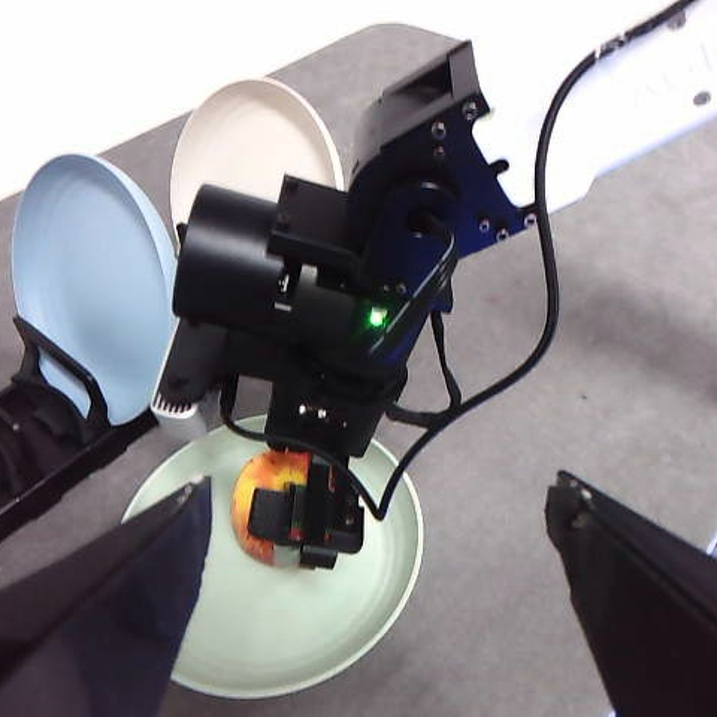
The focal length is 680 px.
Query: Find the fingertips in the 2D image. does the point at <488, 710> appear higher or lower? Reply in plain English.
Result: The point at <488, 710> is lower in the 2D image.
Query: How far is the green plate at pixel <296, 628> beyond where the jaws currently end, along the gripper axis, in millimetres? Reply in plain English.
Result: The axial distance from the jaws to the green plate at pixel <296, 628> is 227 mm.
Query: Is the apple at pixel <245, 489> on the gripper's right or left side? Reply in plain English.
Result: The apple at pixel <245, 489> lies to the gripper's left.
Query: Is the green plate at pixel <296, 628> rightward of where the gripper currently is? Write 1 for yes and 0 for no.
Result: 0
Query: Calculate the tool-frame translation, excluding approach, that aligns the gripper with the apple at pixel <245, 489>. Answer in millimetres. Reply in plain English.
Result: The alignment correction needed for the apple at pixel <245, 489> in the tool frame is 89 mm left and 158 mm down.
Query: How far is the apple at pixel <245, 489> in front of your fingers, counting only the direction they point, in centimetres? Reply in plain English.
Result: For the fingertips to be even with the apple at pixel <245, 489>, the arm must advance 27.2 cm.
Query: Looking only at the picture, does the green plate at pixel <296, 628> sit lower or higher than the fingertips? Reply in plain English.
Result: The green plate at pixel <296, 628> is lower in the picture.
